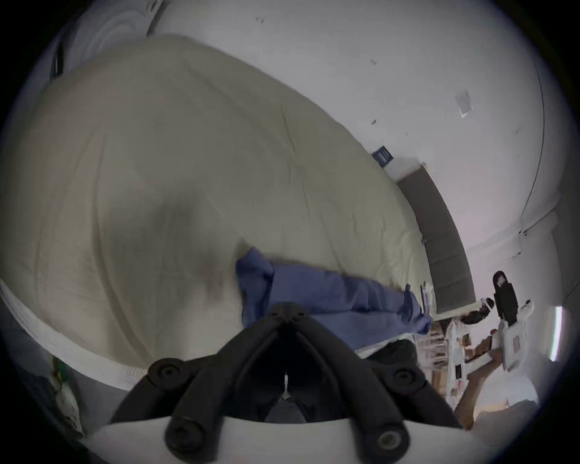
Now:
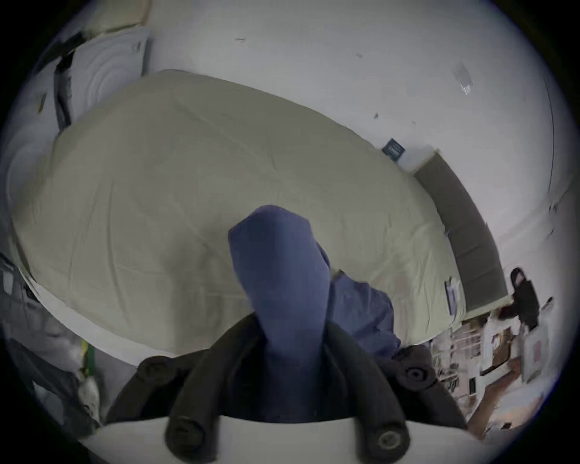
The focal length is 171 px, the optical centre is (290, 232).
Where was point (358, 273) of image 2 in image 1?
[365, 273]
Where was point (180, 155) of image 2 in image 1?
[195, 120]
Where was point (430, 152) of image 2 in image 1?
[415, 164]
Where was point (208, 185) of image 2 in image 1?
[232, 163]
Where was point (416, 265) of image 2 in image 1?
[403, 268]
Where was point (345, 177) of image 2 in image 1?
[351, 178]
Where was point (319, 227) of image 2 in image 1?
[338, 226]
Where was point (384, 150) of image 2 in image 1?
[374, 155]
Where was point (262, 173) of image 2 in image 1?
[286, 160]
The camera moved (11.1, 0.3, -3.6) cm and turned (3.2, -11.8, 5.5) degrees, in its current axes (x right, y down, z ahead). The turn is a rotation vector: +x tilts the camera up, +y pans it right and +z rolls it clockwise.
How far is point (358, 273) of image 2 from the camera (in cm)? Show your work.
Match in image 1: (365, 273)
Lens distortion: too large to triangulate
Estimated depth ≈ 36.0 cm
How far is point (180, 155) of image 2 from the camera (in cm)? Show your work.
Match in image 1: (195, 120)
Lens distortion: too large to triangulate
Estimated depth ≈ 30.2 cm
